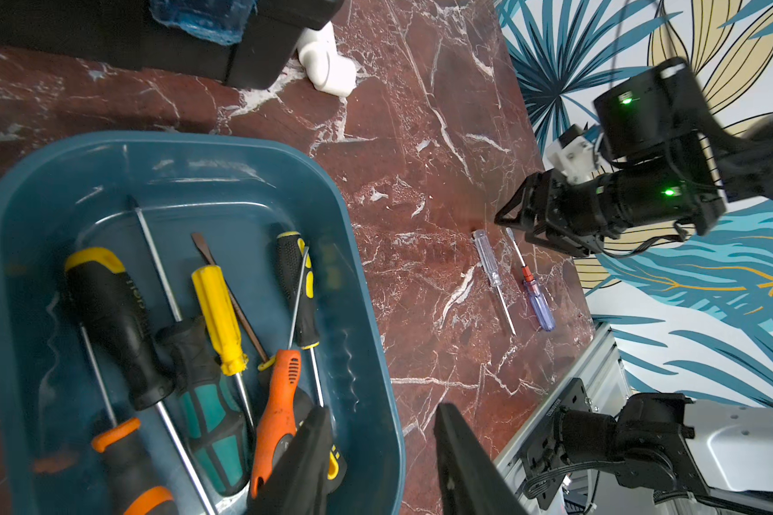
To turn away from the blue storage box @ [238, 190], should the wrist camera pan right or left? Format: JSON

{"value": "right"}

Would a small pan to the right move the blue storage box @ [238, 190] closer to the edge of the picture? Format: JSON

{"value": "yes"}

